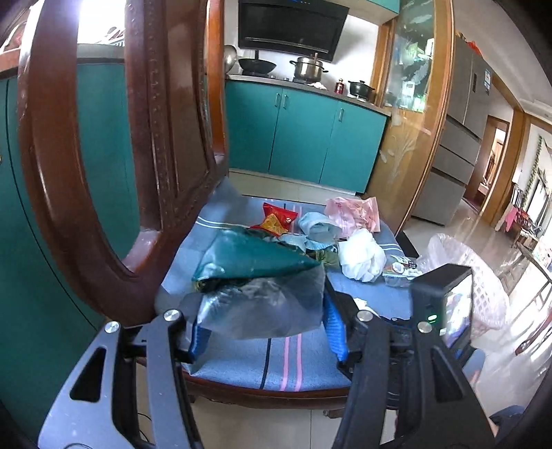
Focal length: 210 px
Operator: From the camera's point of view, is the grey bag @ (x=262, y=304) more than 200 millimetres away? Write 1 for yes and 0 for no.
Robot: 0
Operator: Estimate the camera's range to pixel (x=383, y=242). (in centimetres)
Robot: 39.5 centimetres
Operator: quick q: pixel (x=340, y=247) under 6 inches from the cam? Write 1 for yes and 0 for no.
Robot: 0
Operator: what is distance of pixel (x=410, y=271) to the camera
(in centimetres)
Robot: 26.8 centimetres
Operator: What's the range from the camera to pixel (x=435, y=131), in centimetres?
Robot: 80.1 centimetres
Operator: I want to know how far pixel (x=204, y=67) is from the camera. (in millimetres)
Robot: 253 millimetres
